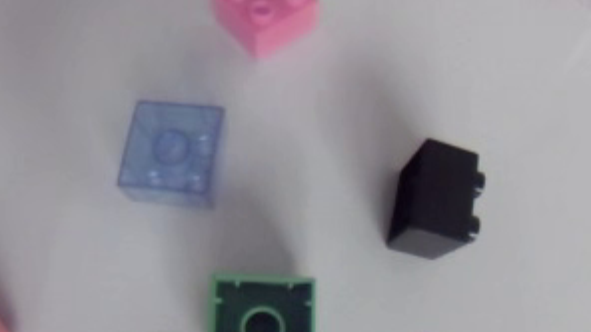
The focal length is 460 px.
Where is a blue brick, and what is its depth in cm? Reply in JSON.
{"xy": [176, 131], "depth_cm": 14.6}
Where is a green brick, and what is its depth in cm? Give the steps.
Position in the image: (260, 305)
Edge pixels: (211, 325), (313, 328)
Span in pixels = sqrt((313 - 211)**2 + (328 - 325)**2) = 102 px
True span ~ 3.1 cm
Depth = focal length * true span / span in pixels = 460 * 3.1 / 102 = 14.0 cm
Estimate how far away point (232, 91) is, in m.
0.173
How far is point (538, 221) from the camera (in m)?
0.170
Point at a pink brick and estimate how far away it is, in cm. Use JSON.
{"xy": [264, 5], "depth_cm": 15.9}
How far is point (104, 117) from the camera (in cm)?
16.8
